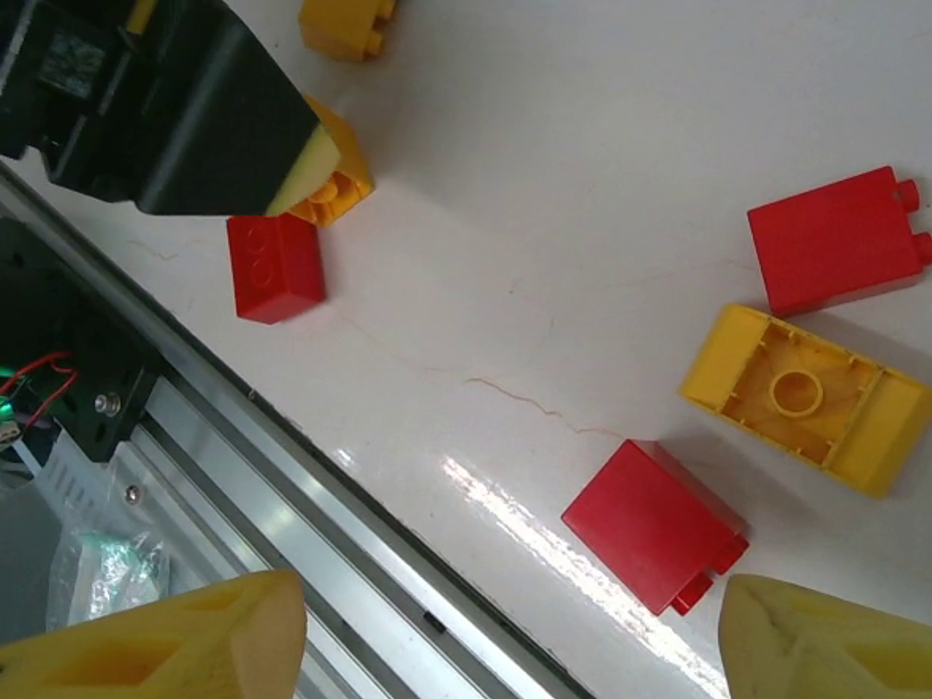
- Must the gripper travel right to line up horizontally with the red brick at (x=650, y=523), which stays where it is?
A) No B) Yes
- B) Yes
- So in this frame, is the gripper off to the left or the right of the upturned yellow brick at (x=809, y=397)?
A) right B) left
- B) left
- To reach the red brick at (x=650, y=523), which vertical direction in the picture must the upturned yellow brick at (x=809, y=397) travel?
A) down B) up
- A) down
